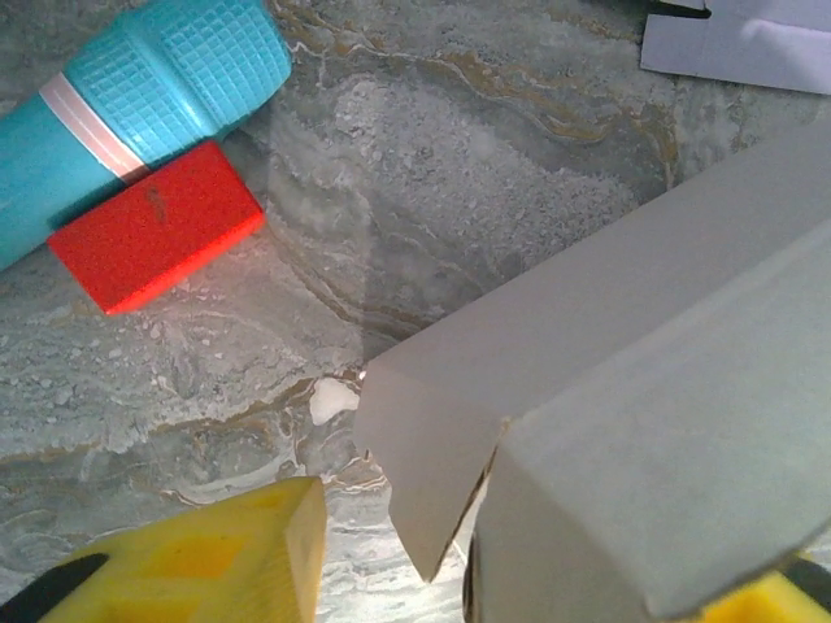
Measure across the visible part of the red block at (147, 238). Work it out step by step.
Real span: about 5.9 cm
Opposite edges: (79, 281), (241, 180)
Span in the image = sqrt((241 - 79)^2 + (281 - 180)^2) = 191 px
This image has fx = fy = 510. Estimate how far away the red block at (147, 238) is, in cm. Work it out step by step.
Depth = focal length * real span / span in the image = 510 * 5.9 / 191 = 15.8 cm
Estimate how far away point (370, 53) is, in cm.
20.9
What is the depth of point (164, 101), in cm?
15.2
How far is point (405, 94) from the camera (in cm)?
21.4
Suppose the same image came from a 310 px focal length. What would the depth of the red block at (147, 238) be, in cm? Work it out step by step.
Depth = focal length * real span / span in the image = 310 * 5.9 / 191 = 9.6 cm
